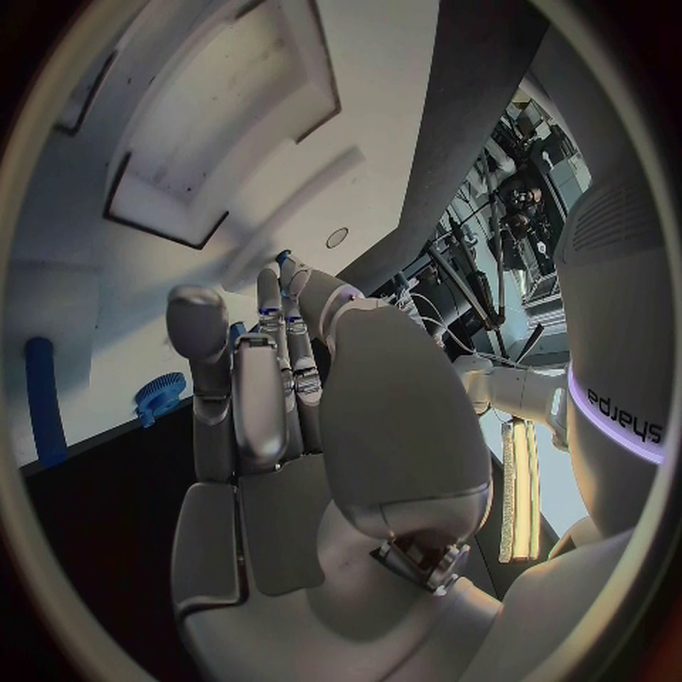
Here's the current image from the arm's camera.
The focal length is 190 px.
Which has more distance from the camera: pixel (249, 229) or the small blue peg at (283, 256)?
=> small blue peg at (283, 256)
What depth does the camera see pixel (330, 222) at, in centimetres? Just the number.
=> 13.1
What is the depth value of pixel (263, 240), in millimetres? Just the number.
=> 102
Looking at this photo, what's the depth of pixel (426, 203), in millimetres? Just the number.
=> 231
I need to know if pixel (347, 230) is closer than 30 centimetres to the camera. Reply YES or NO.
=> YES
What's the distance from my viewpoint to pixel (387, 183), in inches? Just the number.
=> 5.3
